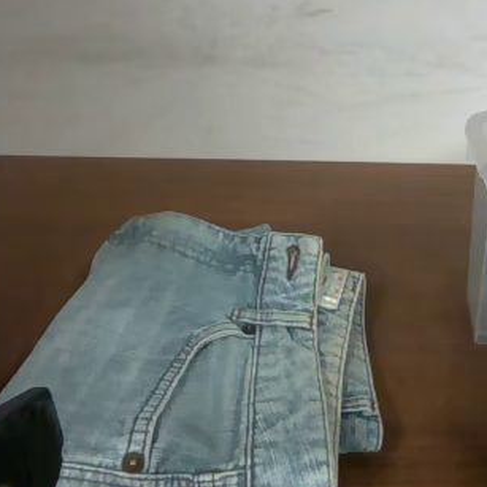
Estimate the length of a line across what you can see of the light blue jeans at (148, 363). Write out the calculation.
True size ≈ 19.7 cm
Opposite edges: (24, 363), (368, 363)
Size in the image = 368 - 24 = 344 px
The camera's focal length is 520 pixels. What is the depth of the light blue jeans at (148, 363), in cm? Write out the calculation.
Distance = focal length * true size / size in the image = 520 * 19.7 / 344 = 29.8 cm
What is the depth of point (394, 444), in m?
0.29
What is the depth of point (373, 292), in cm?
40.6
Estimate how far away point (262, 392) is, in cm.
27.1
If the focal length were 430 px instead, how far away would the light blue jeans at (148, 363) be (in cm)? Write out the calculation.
Distance = focal length * true size / size in the image = 430 * 19.7 / 344 = 24.6 cm
